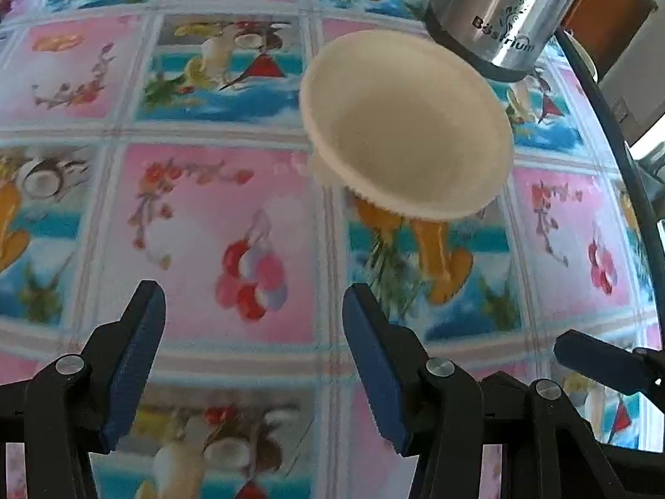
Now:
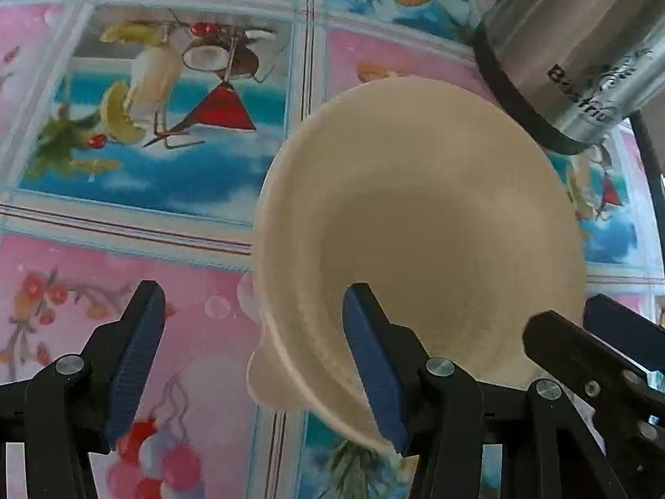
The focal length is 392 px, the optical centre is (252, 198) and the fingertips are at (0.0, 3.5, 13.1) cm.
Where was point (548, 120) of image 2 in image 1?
[484, 58]
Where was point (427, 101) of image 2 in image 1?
[386, 43]
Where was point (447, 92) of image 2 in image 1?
[400, 36]
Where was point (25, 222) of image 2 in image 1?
[145, 137]
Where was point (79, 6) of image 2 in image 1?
[153, 15]
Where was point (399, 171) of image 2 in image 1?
[380, 91]
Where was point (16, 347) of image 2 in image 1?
[144, 212]
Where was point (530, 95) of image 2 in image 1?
[468, 44]
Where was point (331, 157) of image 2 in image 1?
[335, 75]
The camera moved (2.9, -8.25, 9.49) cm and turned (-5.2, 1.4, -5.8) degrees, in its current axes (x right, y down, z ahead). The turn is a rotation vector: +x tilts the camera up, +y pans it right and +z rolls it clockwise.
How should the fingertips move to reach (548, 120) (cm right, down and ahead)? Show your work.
In image 1: (484, 58)
Lens distortion: too large to triangulate
Depth ≈ 18.5 cm
Right of the camera ≈ 18.0 cm
Down from the camera ≈ -4.8 cm
From the fingertips = (right, down, depth) - fingertips = (18.0, -4.8, 18.5) - (0.0, 3.5, 13.1) = (18.0, -8.3, 5.4) cm
Between the fingers? no
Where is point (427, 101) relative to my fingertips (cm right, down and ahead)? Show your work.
In image 1: (386, 43)
Lens distortion: too large to triangulate
Depth ≈ 14.5 cm
Right of the camera ≈ 7.2 cm
Down from the camera ≈ -3.9 cm
From the fingertips = (right, down, depth) - fingertips = (7.2, -3.9, 14.5) - (0.0, 3.5, 13.1) = (7.2, -7.4, 1.4) cm
Between the fingers? no
